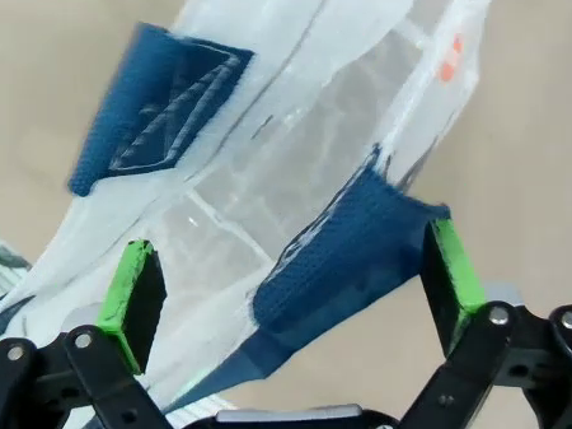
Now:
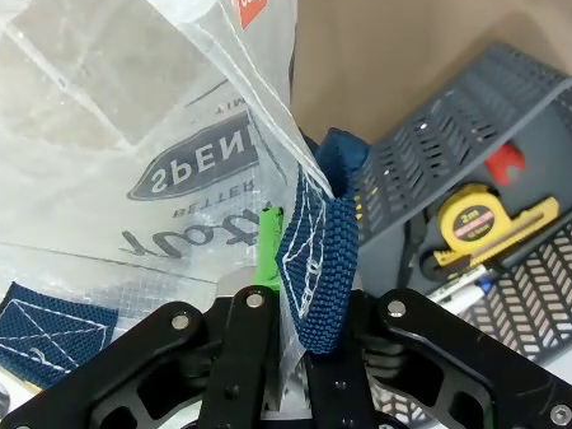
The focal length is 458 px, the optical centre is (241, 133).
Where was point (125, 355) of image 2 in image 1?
on the gripper
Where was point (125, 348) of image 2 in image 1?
on the gripper
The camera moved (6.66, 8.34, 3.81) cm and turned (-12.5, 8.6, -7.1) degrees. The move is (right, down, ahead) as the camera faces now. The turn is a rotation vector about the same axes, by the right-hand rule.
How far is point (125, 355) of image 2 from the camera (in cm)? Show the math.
Match in image 1: it moves with the camera, so can't triangulate
Depth ≈ 8.7 cm
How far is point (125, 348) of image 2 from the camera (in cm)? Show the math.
Match in image 1: it moves with the camera, so can't triangulate
Depth ≈ 8.9 cm
